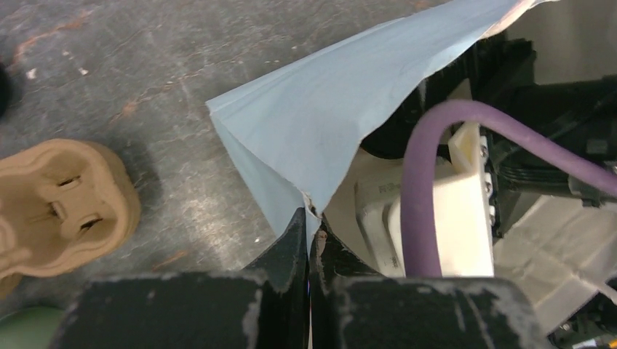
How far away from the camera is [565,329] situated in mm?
437

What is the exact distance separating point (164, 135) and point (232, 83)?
0.09 m

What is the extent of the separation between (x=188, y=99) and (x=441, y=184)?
0.31 m

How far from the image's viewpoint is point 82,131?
0.33 meters

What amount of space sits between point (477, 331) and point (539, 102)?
0.515ft

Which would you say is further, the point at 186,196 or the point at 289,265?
the point at 186,196

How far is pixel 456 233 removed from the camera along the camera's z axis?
114 millimetres

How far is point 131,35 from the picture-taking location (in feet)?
1.09

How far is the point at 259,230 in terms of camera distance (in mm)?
364

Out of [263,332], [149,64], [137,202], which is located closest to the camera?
[263,332]

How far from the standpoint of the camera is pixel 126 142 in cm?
33.6

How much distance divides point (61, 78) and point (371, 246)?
368mm

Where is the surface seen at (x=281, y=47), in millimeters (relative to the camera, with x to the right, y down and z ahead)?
(-37, -147, 361)

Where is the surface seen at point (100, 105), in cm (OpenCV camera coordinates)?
(-22.6, -7.4, 33.0)

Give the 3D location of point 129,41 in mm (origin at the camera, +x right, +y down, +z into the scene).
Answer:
(-196, -143, 333)

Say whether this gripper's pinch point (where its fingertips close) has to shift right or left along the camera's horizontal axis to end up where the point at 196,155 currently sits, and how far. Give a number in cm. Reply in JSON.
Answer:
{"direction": "left", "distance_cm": 12.8}

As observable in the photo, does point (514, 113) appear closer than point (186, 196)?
Yes

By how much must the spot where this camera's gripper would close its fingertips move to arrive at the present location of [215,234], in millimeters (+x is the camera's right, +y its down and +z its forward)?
(-109, 48, 206)

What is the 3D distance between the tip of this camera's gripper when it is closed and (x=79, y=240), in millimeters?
245

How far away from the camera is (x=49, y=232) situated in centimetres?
28.6

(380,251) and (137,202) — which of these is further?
(137,202)

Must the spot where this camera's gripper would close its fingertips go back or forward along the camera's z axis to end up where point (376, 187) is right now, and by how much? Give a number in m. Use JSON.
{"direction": "back", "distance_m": 0.023}

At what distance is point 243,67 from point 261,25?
0.171 feet

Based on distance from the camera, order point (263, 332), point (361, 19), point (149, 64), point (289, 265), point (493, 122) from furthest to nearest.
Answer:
point (361, 19)
point (149, 64)
point (493, 122)
point (289, 265)
point (263, 332)

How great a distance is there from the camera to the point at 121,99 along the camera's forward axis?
1.093 feet

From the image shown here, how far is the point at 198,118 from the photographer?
348mm

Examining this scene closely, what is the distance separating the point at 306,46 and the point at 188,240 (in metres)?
0.26
